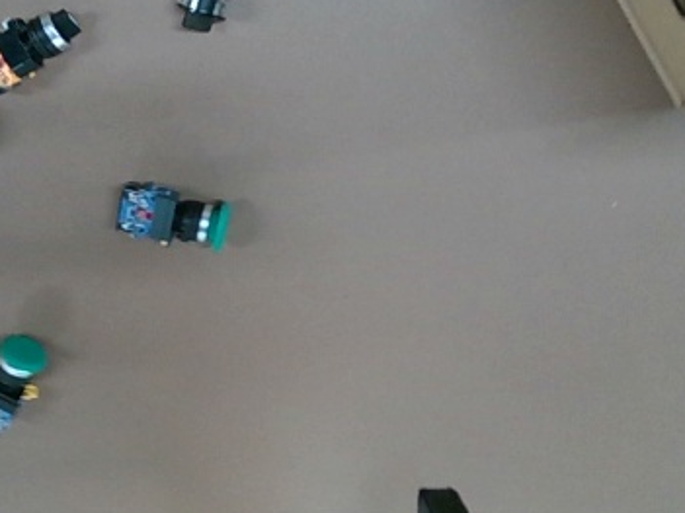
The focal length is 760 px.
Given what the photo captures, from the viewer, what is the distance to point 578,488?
678 millimetres

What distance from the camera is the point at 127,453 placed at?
625 mm

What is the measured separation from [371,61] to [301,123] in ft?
0.22

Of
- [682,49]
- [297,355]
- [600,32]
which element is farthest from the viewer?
[297,355]

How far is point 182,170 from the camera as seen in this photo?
1.799 ft

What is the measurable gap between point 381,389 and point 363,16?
0.961 ft

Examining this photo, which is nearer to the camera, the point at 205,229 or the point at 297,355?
the point at 205,229

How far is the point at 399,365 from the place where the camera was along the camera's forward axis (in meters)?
0.62

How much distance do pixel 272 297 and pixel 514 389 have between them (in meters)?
0.21

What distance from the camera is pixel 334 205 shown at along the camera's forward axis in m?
0.57

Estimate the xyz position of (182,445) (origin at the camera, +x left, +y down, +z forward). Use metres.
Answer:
(0.135, 0.159, 0.627)

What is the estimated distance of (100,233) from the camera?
558 millimetres

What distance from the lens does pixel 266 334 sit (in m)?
0.60

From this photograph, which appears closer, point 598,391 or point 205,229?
point 205,229

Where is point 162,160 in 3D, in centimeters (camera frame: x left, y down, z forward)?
(13.2, -7.0, 54.4)

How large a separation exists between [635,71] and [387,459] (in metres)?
0.36

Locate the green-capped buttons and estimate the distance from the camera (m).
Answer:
(168, 217), 0.530 m

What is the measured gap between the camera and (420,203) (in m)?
0.58
